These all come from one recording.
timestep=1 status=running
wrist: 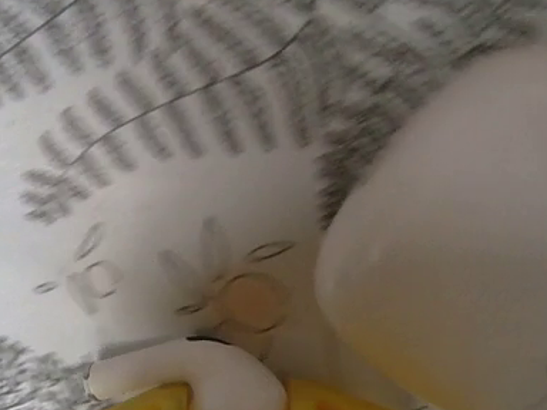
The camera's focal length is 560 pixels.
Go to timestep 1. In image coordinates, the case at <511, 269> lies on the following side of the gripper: right.
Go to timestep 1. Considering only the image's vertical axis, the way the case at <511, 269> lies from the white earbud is up.
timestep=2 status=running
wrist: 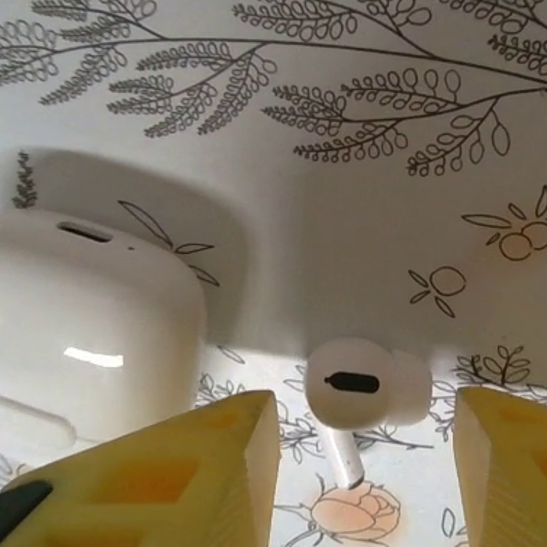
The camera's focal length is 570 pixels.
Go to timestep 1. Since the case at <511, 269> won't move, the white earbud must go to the right in the image to meet it.
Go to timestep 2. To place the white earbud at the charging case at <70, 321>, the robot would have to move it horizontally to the left in the image.
